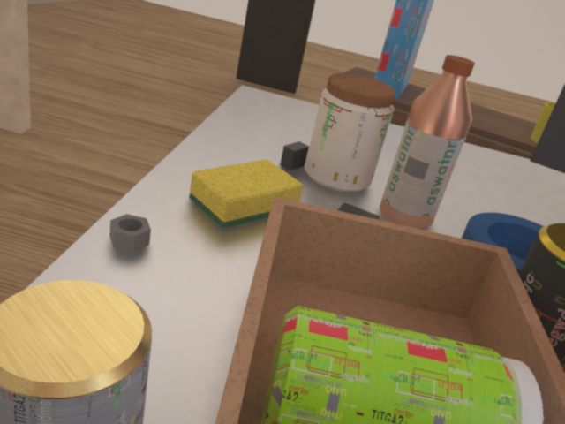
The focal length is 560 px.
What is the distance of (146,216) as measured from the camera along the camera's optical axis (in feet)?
1.78

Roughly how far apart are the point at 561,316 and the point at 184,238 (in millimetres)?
323

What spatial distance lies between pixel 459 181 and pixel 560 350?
0.38 m

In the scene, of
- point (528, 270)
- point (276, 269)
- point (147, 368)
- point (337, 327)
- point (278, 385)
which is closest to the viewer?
point (147, 368)

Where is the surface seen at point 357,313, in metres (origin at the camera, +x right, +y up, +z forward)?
(0.063, -0.085, 0.472)

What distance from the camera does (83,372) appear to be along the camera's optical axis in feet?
0.75

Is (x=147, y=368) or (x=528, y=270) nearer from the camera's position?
(x=147, y=368)

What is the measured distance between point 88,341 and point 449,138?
444 mm

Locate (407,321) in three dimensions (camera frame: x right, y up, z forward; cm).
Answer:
(10.6, -9.3, 47.5)

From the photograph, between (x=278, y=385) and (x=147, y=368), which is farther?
(x=278, y=385)

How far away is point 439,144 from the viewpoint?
1.910ft

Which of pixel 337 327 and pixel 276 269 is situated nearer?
pixel 337 327

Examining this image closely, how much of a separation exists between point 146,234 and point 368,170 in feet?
0.95

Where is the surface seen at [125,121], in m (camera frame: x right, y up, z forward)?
(-0.687, 0.397, 2.452)

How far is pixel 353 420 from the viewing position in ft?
0.98

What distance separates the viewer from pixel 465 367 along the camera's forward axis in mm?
314

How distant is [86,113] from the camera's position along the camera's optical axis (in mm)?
2445

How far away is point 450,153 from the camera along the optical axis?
59.0 centimetres

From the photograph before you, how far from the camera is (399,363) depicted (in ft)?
1.01

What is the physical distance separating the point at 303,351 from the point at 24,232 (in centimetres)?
151.8

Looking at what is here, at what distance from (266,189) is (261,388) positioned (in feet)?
0.78

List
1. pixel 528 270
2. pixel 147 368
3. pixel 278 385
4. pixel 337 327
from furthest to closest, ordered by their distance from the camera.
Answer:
pixel 528 270 > pixel 337 327 > pixel 278 385 > pixel 147 368

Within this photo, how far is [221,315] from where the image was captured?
1.446ft
